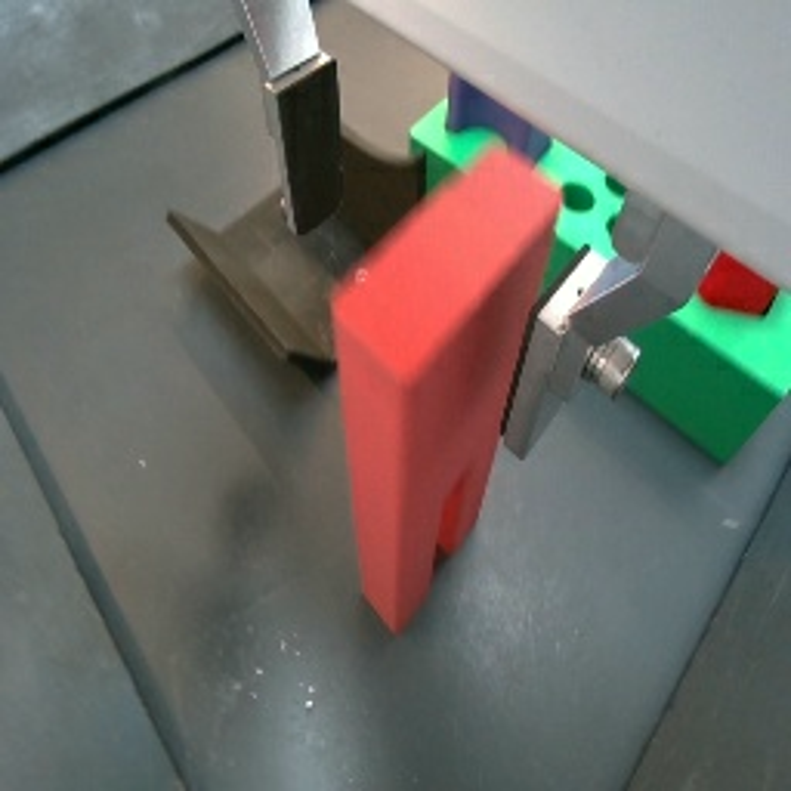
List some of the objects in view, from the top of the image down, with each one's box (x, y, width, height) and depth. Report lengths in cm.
1. green block with holes: [411, 102, 380, 358], 23.7 cm
2. red block: [334, 151, 225, 479], 10.5 cm
3. red block: [698, 253, 81, 62], 23.1 cm

